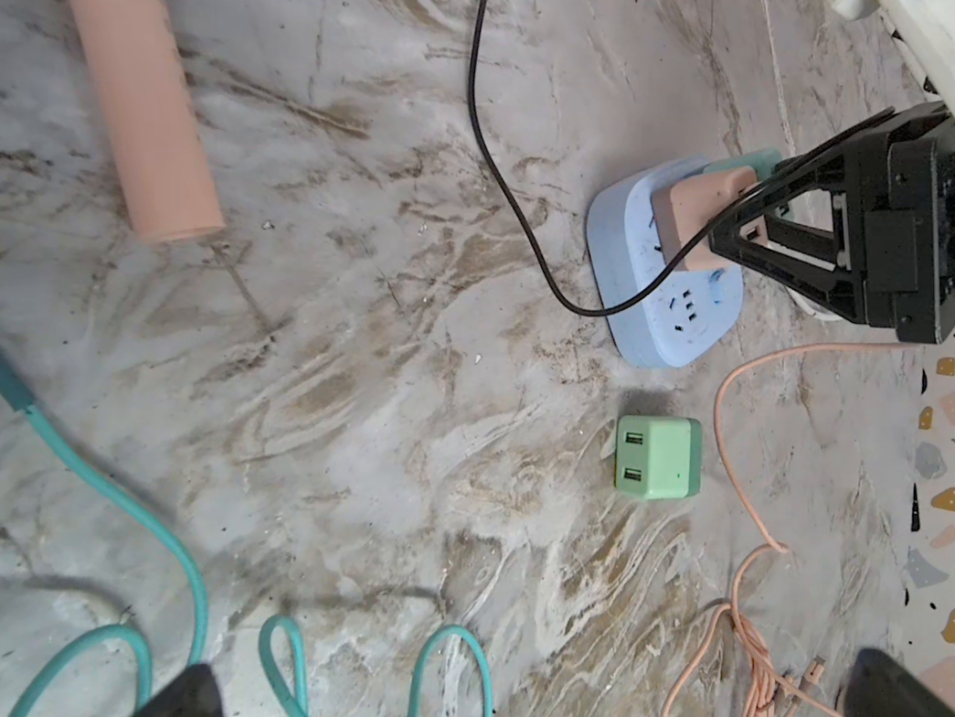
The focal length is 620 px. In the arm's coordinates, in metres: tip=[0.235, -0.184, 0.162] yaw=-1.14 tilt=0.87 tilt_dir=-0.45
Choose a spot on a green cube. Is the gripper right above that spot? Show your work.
Green cube: at (656, 459)
Where the gripper would land: (221, 518)
Gap right in the picture ≈ 0.204 m
Gap up in the picture ≈ 0.002 m
Picture right, in the arm's axes = (cos(yaw), sin(yaw)) = (cos(-1.14), sin(-1.14)) = (0.418, -0.909)
Picture up, in the arm's axes = (-sin(yaw), cos(yaw)) = (0.909, 0.418)
Move = gap right · picture right + gap up · picture up = 0.204 · (0.418, -0.909) + 0.002 · (0.909, 0.418) = (0.087, -0.185) m
Target = tip + move = (0.235, -0.184) + (0.087, -0.185) = (0.322, -0.369) m
Distance to move = √(0.087² + (-0.185)²) = 0.204 m
Lined up (within 0.02 m)? 0.204 ≥ 0.02, so no
